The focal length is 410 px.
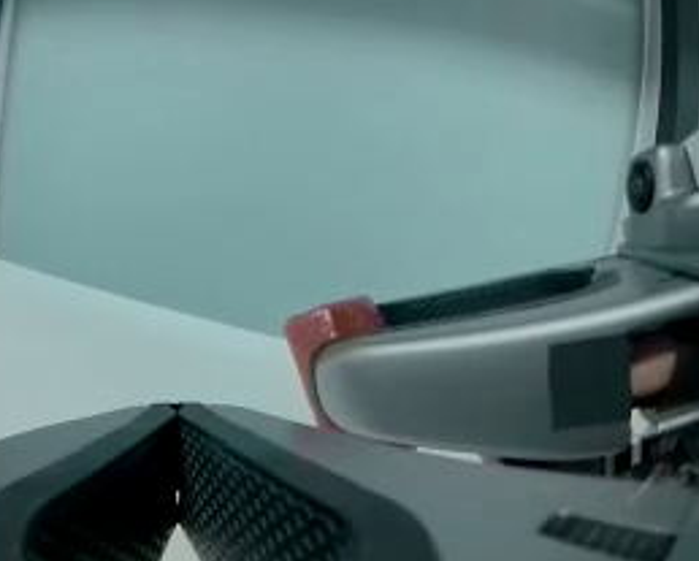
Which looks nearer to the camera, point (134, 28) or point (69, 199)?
point (134, 28)

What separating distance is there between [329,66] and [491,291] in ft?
2.574

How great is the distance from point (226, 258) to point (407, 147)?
45.9 centimetres

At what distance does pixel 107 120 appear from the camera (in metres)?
0.765

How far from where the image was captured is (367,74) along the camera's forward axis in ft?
2.702

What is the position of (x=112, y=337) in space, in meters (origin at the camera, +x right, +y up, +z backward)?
(-0.264, -0.075, -0.420)

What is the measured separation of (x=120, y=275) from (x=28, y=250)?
0.276 meters

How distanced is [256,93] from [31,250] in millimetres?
698

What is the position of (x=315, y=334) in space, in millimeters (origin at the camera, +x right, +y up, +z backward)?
(-10, -17, -133)

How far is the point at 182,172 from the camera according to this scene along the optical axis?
0.822m

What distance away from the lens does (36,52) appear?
687 millimetres

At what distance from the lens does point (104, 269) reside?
2.819ft

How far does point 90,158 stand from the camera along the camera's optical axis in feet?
2.566

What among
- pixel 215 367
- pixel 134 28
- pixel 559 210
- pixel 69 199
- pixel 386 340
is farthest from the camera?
pixel 559 210

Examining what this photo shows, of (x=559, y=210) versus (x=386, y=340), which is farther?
(x=559, y=210)

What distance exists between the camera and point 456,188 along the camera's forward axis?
91.2 centimetres

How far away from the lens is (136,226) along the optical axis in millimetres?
841

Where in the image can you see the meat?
[334,326]
